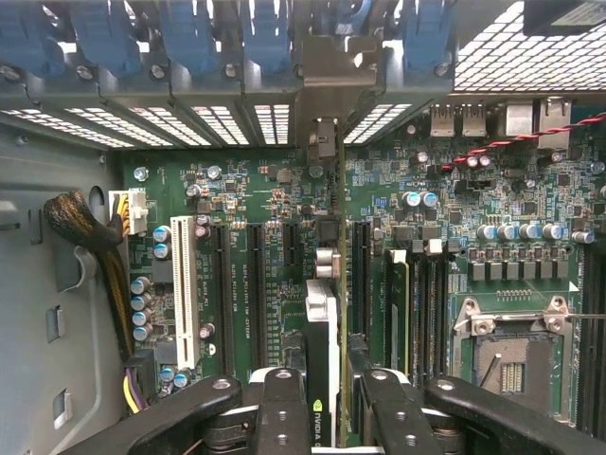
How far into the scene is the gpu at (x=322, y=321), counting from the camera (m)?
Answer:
0.140
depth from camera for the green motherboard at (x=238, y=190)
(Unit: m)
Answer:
0.216
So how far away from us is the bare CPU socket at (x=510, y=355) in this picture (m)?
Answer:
0.228
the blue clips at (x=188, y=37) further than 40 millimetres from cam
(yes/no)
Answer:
yes
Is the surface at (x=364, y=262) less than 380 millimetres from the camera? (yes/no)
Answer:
yes
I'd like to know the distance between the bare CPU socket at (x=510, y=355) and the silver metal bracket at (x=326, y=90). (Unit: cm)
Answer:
20.7
